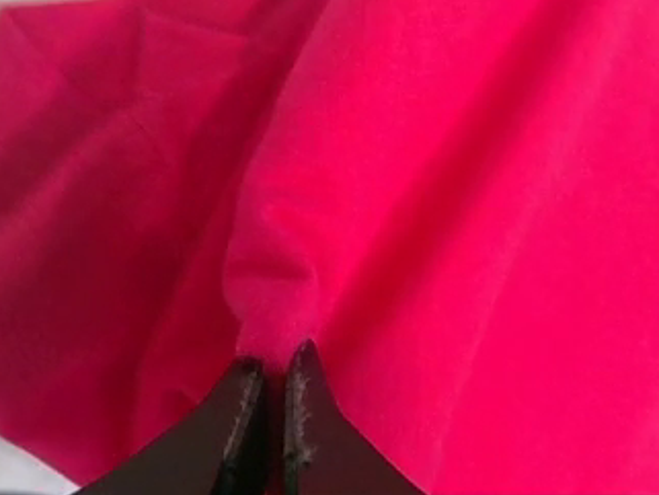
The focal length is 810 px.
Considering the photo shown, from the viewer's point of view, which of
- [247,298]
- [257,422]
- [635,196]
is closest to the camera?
[257,422]

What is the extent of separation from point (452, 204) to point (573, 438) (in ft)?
0.308

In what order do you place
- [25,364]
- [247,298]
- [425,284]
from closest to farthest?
1. [247,298]
2. [25,364]
3. [425,284]

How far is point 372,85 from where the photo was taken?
0.164 metres

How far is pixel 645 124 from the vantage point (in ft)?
0.786

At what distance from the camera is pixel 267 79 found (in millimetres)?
190

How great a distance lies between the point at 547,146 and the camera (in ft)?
0.676

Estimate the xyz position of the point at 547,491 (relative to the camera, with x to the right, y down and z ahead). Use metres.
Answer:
(0.065, 0.073, 0.240)

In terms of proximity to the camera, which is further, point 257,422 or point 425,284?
point 425,284

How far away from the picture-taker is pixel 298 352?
0.447 ft

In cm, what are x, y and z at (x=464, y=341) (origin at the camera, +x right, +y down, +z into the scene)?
(3.3, 2.3, 19.7)

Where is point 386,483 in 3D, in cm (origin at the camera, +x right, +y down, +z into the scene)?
(0.6, 2.5, 8.3)

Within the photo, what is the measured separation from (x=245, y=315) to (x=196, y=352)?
0.036 m

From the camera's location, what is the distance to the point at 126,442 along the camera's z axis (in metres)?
0.179

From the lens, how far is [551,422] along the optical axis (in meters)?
0.237

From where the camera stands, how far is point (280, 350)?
136 mm

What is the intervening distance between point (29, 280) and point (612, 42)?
0.524 ft

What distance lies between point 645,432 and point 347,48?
16.6 cm

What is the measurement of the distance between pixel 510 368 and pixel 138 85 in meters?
0.127

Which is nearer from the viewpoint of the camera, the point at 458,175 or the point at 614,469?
the point at 458,175

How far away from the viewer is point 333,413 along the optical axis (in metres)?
0.106

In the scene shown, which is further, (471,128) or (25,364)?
(471,128)

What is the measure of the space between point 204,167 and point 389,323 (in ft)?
0.181
